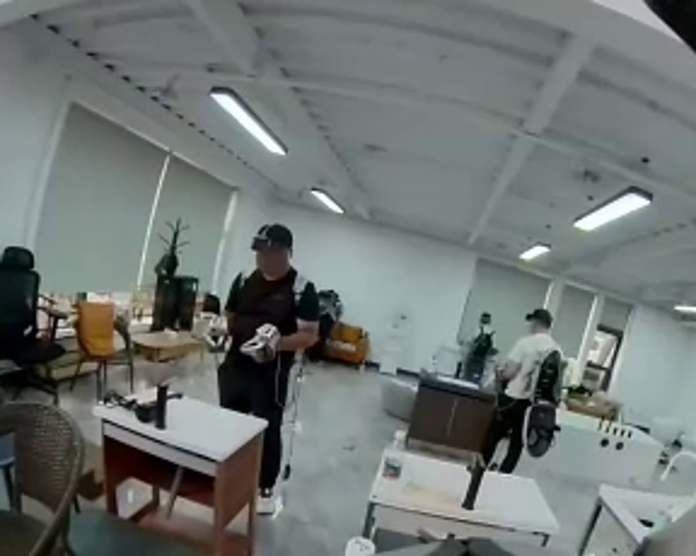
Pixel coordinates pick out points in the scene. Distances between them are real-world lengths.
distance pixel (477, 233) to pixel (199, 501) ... 13.7 ft.
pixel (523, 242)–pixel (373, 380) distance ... 9.6 ft.
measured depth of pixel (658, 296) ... 11.1 ft.
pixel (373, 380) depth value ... 17.6 ft.
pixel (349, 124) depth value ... 11.4 ft.
